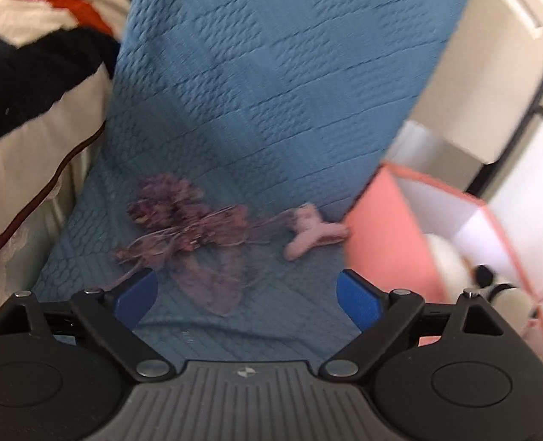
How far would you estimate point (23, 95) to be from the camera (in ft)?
0.657

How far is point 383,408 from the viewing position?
5.1 centimetres

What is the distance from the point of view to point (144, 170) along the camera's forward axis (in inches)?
14.18

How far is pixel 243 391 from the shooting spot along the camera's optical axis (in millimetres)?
56

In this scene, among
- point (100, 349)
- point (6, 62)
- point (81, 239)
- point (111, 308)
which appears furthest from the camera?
point (81, 239)

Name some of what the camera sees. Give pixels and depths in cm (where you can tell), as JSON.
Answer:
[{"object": "purple gauze bow hair clip", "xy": [188, 238], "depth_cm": 35.1}, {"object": "pink box", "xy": [381, 229], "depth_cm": 42.3}, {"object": "blue quilted chair cushion", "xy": [270, 101]}]

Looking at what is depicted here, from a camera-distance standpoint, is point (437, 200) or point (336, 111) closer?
point (336, 111)

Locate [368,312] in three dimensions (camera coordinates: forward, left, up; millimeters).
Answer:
(109, -35, -33)

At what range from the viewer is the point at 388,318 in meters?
0.084

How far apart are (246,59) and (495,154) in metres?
0.562

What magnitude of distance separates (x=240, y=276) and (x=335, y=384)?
31.9cm

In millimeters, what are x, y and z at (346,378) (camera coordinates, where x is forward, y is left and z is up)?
(61, -16, -34)

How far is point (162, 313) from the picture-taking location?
0.991 ft

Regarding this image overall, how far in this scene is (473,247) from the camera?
0.563m

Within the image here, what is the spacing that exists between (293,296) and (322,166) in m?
0.167

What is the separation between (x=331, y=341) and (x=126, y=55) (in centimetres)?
41.5

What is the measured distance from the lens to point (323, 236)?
0.430 meters

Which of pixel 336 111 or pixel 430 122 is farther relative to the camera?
pixel 430 122
